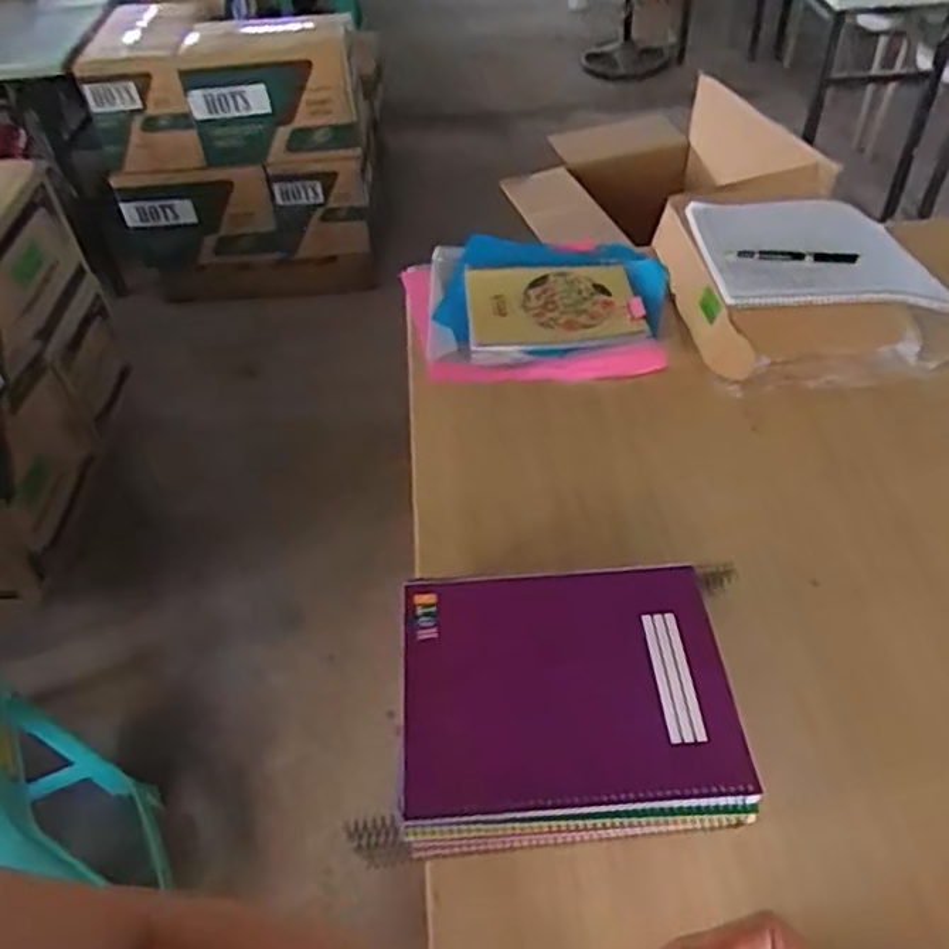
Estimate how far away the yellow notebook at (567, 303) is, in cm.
103.4
